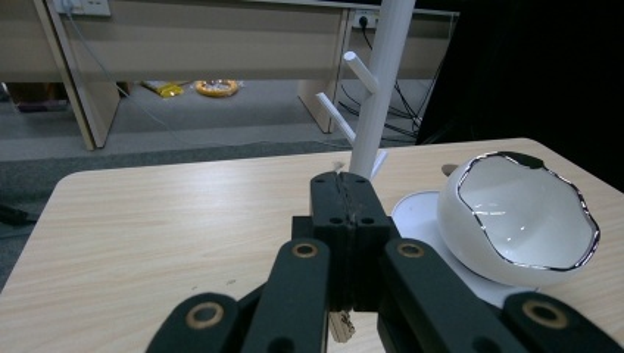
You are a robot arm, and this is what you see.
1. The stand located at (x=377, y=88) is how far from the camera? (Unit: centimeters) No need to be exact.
22 centimeters
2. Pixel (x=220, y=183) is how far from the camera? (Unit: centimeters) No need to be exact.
42 centimeters
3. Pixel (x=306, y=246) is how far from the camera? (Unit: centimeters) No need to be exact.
7 centimeters
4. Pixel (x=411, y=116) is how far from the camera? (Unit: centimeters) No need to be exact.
217 centimeters
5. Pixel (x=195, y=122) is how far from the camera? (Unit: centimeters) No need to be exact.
185 centimeters
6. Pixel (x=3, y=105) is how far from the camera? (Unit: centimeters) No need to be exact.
175 centimeters
